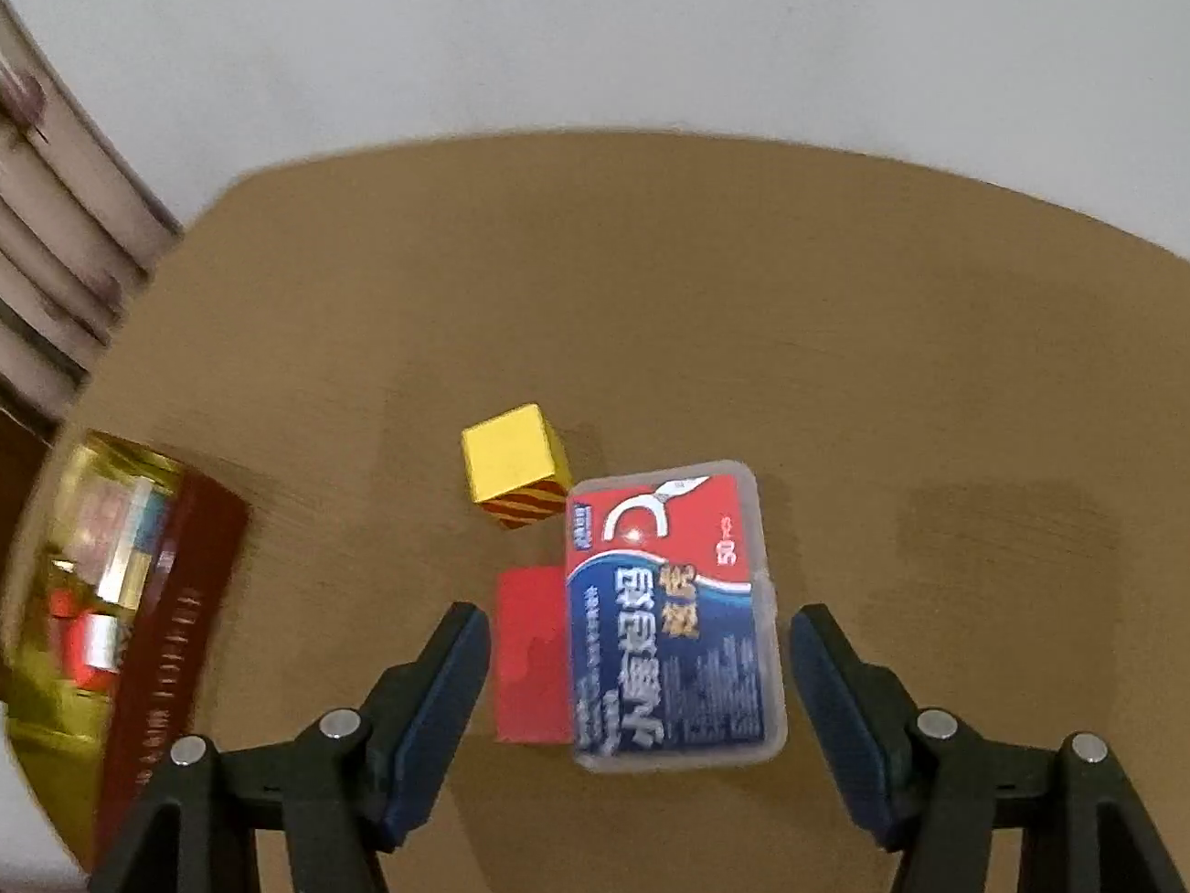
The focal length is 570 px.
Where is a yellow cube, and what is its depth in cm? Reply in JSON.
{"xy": [515, 463], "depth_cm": 16.8}
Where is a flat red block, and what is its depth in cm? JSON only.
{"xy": [534, 651], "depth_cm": 15.0}
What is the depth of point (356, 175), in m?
0.337
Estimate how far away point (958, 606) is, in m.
0.152
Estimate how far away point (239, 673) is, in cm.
17.9
